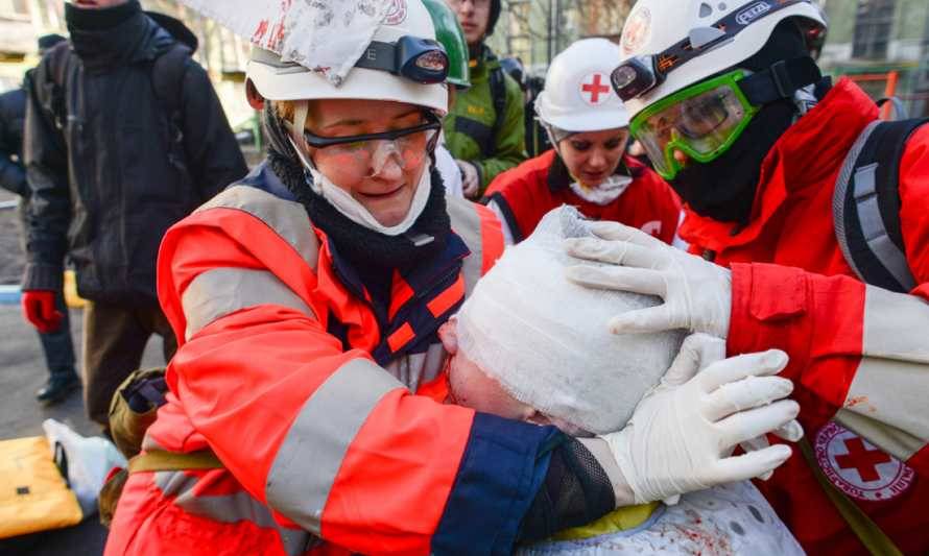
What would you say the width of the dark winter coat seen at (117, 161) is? 62.8 cm
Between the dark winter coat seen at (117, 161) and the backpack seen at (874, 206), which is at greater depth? The dark winter coat
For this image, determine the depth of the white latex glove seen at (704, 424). 76.6 cm
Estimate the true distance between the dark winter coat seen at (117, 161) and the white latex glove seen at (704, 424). 147.5 cm
